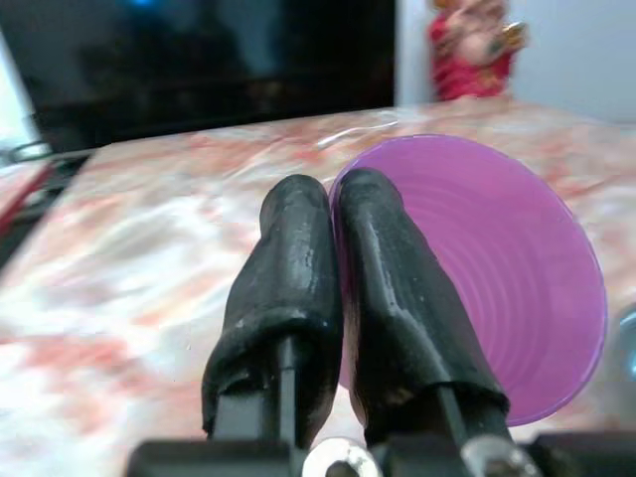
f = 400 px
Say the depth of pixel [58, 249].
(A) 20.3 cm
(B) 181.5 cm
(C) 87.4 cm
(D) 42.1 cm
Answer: D
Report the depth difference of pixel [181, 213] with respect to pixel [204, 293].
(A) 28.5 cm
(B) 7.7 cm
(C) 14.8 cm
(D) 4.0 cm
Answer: C
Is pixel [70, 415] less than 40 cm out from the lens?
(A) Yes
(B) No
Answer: A
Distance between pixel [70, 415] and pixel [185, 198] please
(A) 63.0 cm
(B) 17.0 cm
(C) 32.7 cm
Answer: C
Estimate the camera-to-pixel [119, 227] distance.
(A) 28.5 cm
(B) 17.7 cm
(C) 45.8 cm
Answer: C
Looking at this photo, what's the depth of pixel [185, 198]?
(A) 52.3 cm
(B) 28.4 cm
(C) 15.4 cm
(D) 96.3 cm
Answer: A
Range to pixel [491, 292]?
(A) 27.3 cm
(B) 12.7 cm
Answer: B
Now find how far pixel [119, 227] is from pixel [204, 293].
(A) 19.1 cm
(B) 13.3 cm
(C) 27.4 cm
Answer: A
